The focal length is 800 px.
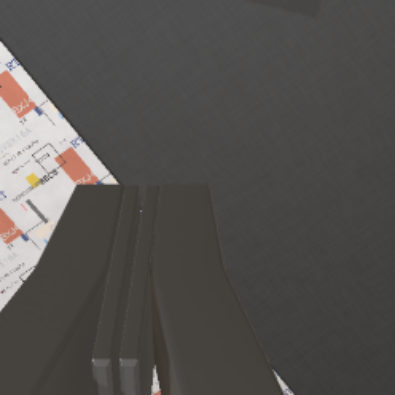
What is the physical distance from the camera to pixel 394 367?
487 mm

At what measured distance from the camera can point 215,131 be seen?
0.41m

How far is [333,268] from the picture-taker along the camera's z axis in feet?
1.49

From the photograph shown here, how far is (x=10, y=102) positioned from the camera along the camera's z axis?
1.28m

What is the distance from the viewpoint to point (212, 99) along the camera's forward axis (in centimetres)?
40.7

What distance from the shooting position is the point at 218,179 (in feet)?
1.40
